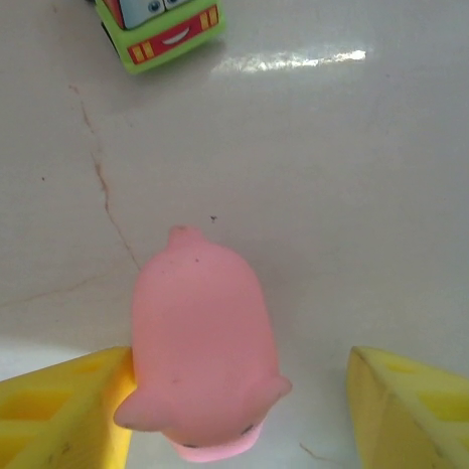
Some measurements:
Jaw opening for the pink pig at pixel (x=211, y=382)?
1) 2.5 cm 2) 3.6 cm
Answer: 2)
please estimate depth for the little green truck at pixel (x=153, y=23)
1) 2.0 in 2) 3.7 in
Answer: 2)
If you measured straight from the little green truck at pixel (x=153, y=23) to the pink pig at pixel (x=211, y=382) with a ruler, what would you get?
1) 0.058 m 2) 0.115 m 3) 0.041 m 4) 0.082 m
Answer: 4)
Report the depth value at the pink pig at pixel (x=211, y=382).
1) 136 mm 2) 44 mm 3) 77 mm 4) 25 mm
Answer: 3)
